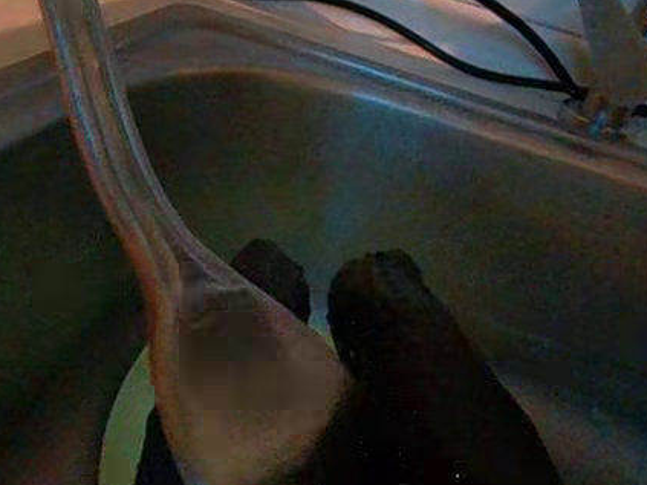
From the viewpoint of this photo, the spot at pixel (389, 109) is 334 millimeters away.
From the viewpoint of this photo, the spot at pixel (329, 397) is 70 millimeters away.
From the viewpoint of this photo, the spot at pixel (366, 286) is 86 millimeters away.
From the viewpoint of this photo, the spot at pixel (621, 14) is 303 millimeters away.
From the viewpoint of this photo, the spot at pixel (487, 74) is 387 millimeters away.
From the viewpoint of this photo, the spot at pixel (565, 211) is 337 millimeters away.
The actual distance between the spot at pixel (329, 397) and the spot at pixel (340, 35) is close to 355 millimeters.
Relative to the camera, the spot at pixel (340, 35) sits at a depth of 391 millimeters.
